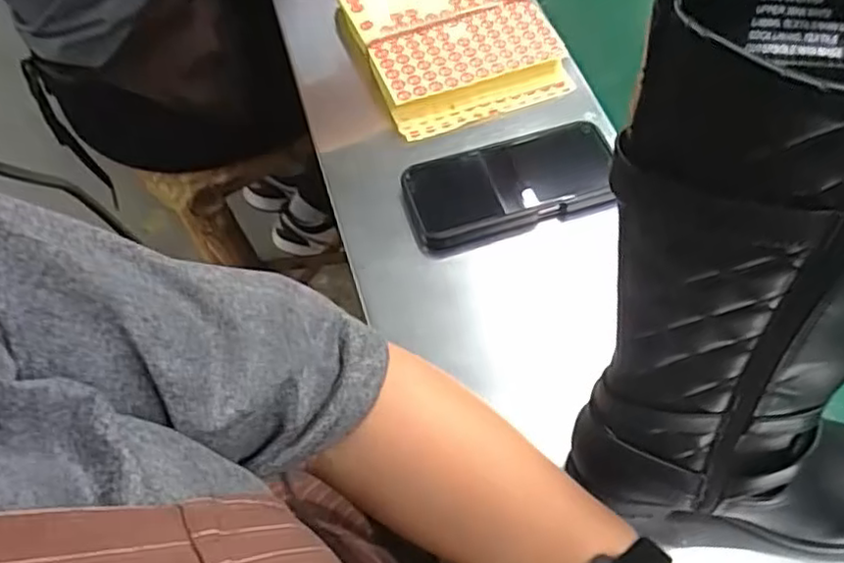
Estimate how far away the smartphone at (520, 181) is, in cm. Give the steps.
Opposite edges: (405, 213), (612, 157)
Physical span parallel to the image plane ~ 16.8 cm
Apparent span = sqrt((612 - 405)**2 + (213 - 157)**2) = 214 px
Focal length ~ 670 px
Distance = focal length * physical span / apparent span = 670 * 16.8 / 214 = 52.6 cm
